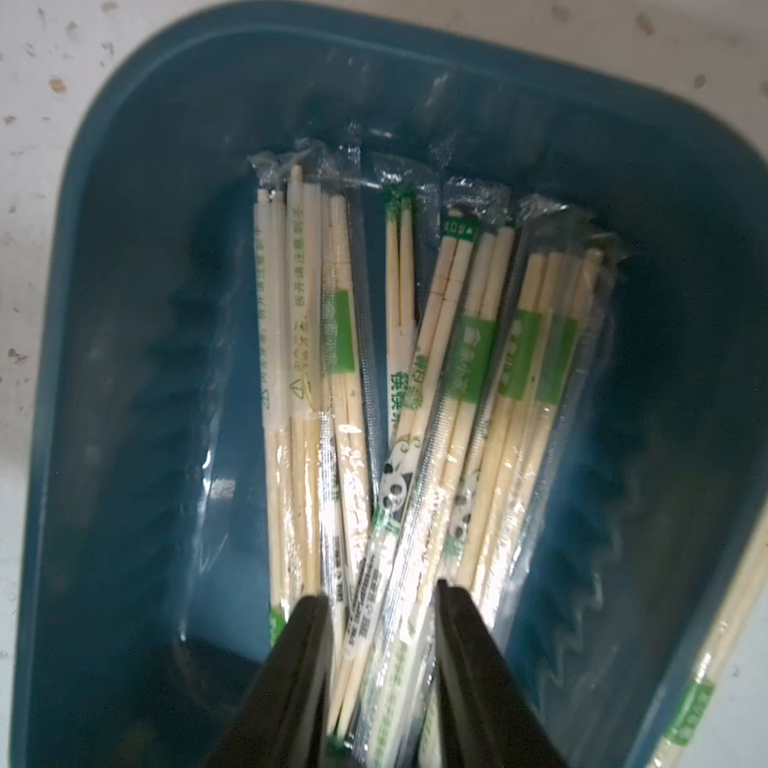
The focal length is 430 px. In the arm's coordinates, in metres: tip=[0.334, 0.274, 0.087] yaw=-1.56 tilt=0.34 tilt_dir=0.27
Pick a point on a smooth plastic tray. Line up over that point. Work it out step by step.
Smooth plastic tray: pixel (145, 537)
Going straight down, the gripper lands at: (391, 500)
Error right in the image ≈ -0.092 m
Error up in the image ≈ -0.014 m
Image right, in the arm's axes = (cos(yaw), sin(yaw)) = (cos(-1.56), sin(-1.56)) = (0.011, -1.000)
Image up, in the arm's axes = (-sin(yaw), cos(yaw)) = (1.000, 0.011)
Move = error right × image right + error up × image up = -0.092 × (0.011, -1.000) + (-0.014) × (1.000, 0.011) = (-0.015, 0.092) m
New position = tip + move = (0.334, 0.274) + (-0.015, 0.092) = (0.319, 0.366) m
Length of the move = √((-0.015)² + 0.092²) = 0.093 m
Lined up before moving (within 0.02 m)? 0.093 ≥ 0.02, so no
